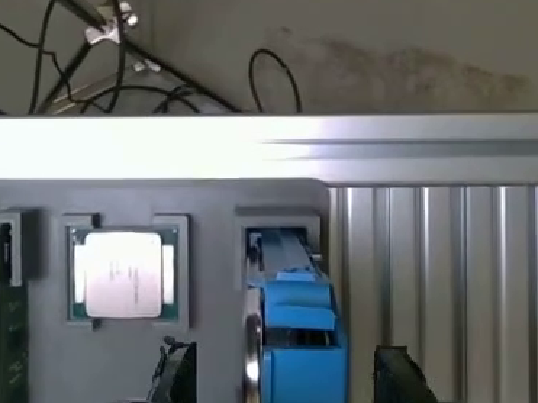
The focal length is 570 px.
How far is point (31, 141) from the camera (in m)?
0.30
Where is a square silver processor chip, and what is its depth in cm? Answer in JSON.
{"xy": [118, 261], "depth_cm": 27.9}
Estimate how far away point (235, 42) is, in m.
1.14
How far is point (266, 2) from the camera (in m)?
1.14
